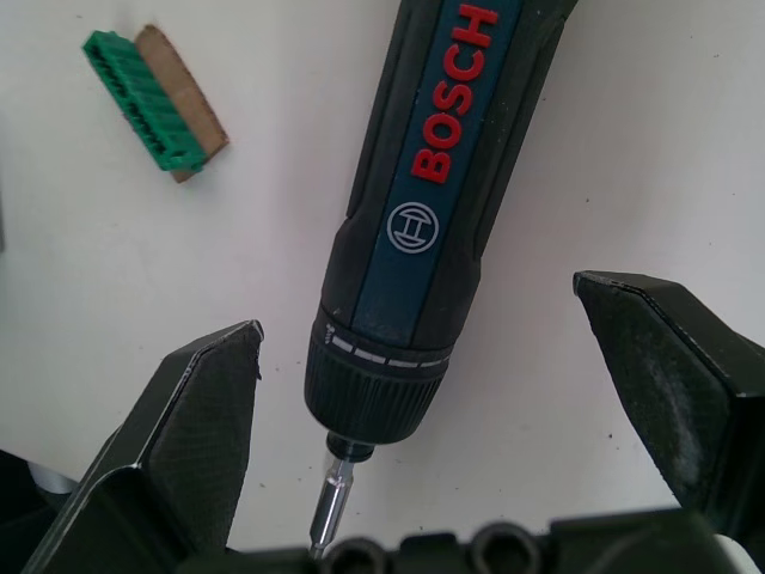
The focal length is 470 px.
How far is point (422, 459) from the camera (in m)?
0.14
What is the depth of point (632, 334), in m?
0.08
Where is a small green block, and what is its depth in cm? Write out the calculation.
Position in the image: (115, 59)
Endpoints: (124, 115), (163, 90)
Span in pixels = √((163 - 124)² + (115 - 90)²) = 46 px
Real span ≈ 1.4 cm
Distance from the camera = focal length · real span / span in pixels = 470 · 1.4 / 46 = 14.3 cm
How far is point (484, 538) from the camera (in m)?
0.06
